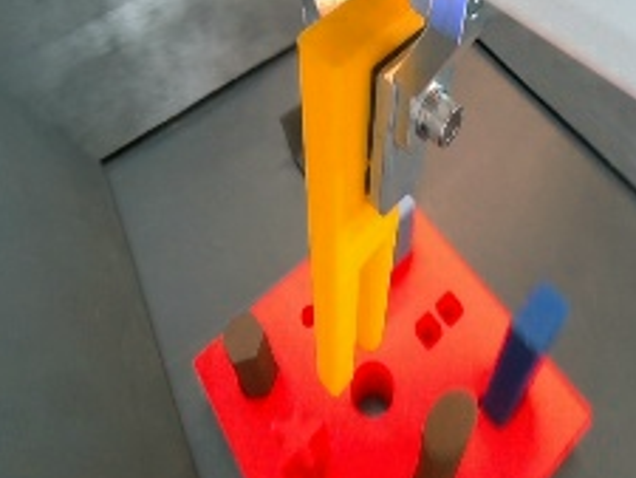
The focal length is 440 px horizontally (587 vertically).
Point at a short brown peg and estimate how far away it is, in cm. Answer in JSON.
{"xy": [247, 352], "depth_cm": 32.2}
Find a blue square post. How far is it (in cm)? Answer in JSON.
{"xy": [524, 352], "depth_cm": 26.3}
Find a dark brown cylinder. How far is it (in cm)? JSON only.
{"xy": [442, 451], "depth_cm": 23.2}
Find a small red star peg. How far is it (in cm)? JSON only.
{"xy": [303, 462], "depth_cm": 28.8}
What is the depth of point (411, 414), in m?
0.343
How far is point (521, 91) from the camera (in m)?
0.565
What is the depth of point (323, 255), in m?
0.160
